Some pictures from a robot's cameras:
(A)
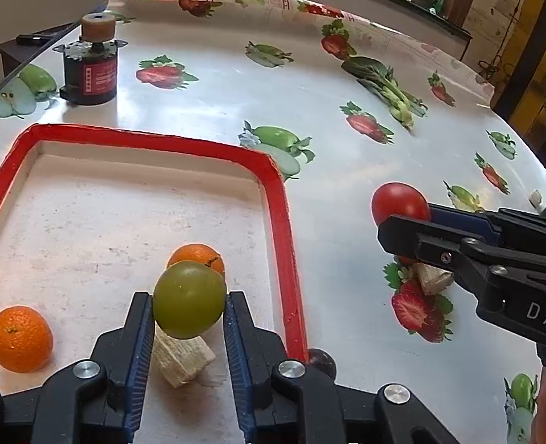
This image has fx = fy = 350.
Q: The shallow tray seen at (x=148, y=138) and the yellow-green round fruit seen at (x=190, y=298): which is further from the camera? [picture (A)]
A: shallow tray
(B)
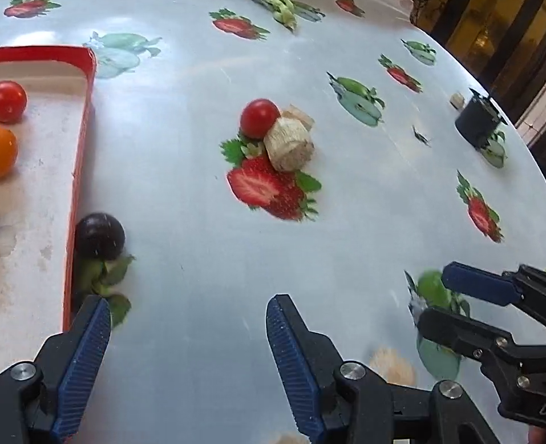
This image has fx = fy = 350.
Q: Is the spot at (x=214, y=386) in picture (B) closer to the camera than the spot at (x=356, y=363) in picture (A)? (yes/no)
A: yes
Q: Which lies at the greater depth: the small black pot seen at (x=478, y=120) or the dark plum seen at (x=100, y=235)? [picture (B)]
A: small black pot
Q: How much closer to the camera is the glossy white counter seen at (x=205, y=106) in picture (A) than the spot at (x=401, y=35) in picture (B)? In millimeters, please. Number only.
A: 286
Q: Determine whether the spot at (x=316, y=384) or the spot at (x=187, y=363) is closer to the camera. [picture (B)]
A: spot at (x=316, y=384)
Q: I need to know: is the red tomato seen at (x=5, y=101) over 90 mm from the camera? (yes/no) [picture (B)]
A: yes
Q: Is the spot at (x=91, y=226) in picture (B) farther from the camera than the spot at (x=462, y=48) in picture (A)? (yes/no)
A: no
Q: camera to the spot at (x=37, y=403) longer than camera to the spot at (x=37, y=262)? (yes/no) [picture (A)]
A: no
